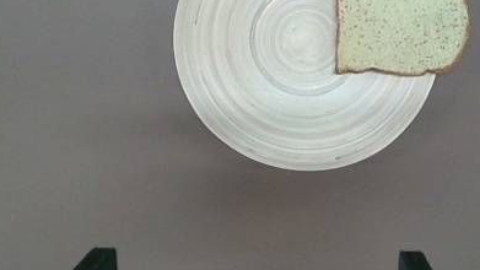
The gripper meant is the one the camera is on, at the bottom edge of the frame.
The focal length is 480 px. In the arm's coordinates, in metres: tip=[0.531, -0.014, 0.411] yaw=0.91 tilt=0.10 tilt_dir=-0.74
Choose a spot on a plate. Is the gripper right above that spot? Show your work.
Plate: pixel (254, 20)
Going straight down, the gripper lands at: (283, 69)
Gap right in the picture: about -0.033 m
Gap up in the picture: about 0.059 m
Picture right, in the arm's axes = (cos(yaw), sin(yaw)) = (cos(0.91), sin(0.91)) = (0.614, 0.790)
Picture up, in the arm's axes = (-sin(yaw), cos(yaw)) = (-0.790, 0.614)
Move = gap right * picture right + gap up * picture up = -0.033 * (0.614, 0.790) + 0.059 * (-0.790, 0.614) = (-0.067, 0.010) m
Goal = tip + move = (0.531, -0.014) + (-0.067, 0.010) = (0.464, -0.004) m
Length of the move = sqrt((-0.067)^2 + 0.010^2) = 0.068 m
Lined up (within 0.02 m)? 0.068 >= 0.02, so no
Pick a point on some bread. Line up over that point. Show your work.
Bread: pixel (402, 22)
Going straight down, the gripper lands at: (283, 69)
Gap right in the picture: about 0.129 m
Gap up in the picture: about 0.055 m
Picture right, in the arm's axes = (cos(yaw), sin(yaw)) = (cos(0.91), sin(0.91)) = (0.614, 0.790)
Picture up, in the arm's axes = (-sin(yaw), cos(yaw)) = (-0.790, 0.614)
Move = gap right * picture right + gap up * picture up = 0.129 * (0.614, 0.790) + 0.055 * (-0.790, 0.614) = (0.036, 0.136) m
Goal = tip + move = (0.531, -0.014) + (0.036, 0.136) = (0.567, 0.122) m
Length of the move = sqrt(0.036^2 + 0.136^2) = 0.141 m
Lined up before moving (within 0.02 m)? 0.141 >= 0.02, so no
